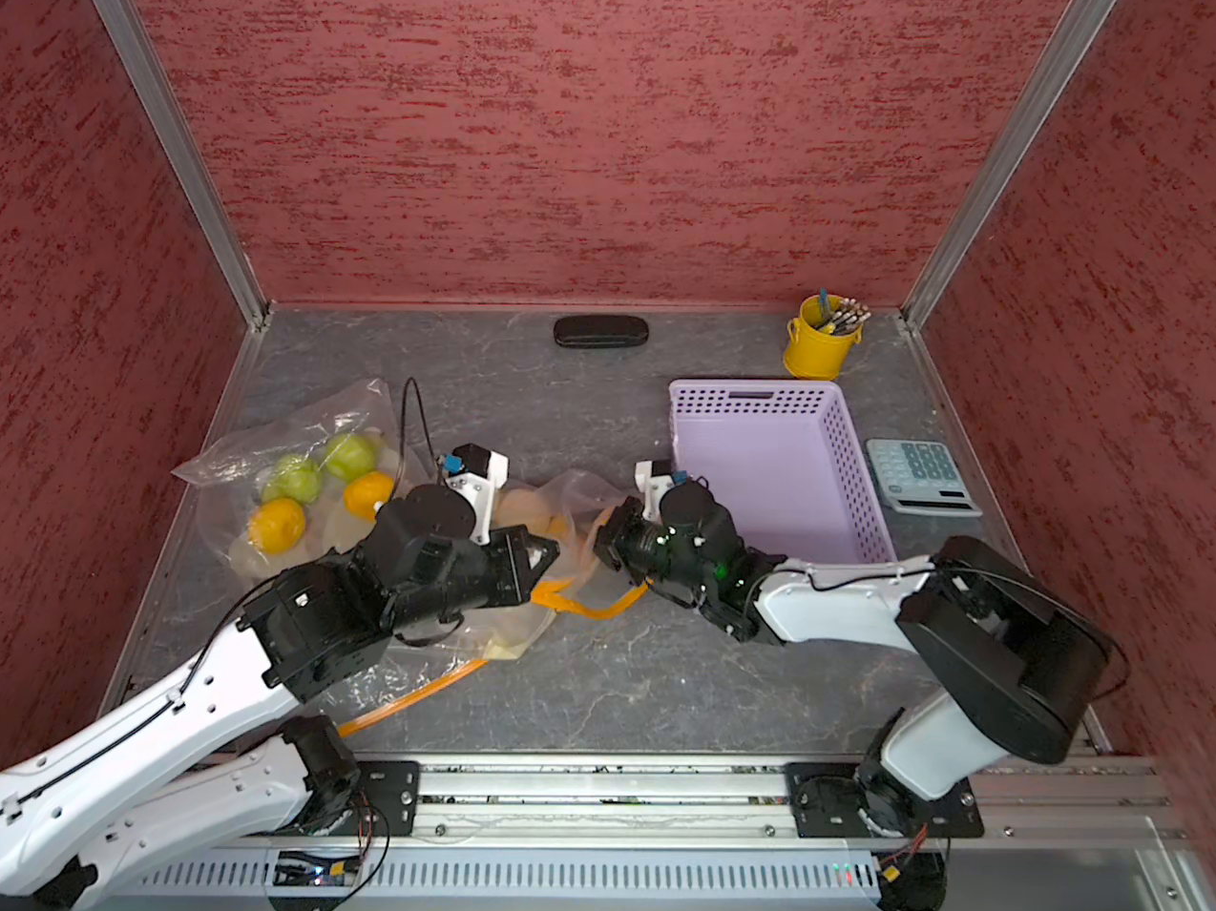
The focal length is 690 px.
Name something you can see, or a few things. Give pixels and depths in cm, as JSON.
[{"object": "grey desk calculator", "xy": [916, 477], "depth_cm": 100.0}, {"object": "yellow pen cup", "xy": [818, 342], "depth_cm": 107.5}, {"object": "pens in cup", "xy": [838, 315], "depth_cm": 99.7}, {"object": "black glasses case", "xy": [579, 328], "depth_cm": 118.5}]
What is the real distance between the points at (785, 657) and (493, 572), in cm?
46.7
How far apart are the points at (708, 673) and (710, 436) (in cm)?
35.2
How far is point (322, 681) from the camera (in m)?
0.485
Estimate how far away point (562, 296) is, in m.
1.250
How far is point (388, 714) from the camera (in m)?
0.807
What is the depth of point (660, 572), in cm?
75.5
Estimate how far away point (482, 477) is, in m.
0.634
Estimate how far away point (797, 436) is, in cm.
106.6
